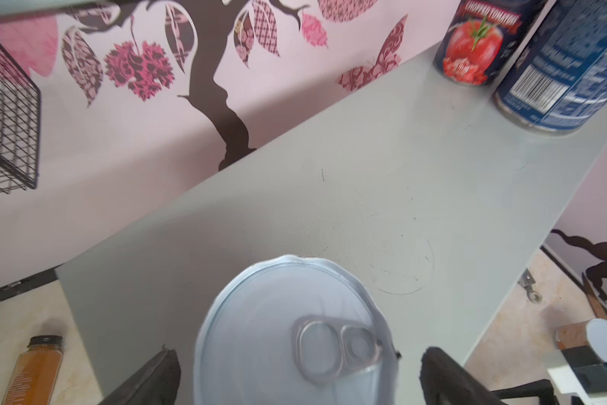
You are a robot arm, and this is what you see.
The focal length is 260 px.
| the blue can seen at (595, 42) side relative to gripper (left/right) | Right. |
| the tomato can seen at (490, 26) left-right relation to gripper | Right. |
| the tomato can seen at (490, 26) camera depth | 9.7 inches. |
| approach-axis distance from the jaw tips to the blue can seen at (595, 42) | 6.6 inches. |
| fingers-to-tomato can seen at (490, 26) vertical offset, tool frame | Up: 5.2 inches. |
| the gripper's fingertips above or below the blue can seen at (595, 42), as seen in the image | Below. |
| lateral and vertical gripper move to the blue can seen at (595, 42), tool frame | Right: 9.1 inches, up: 4.4 inches. |
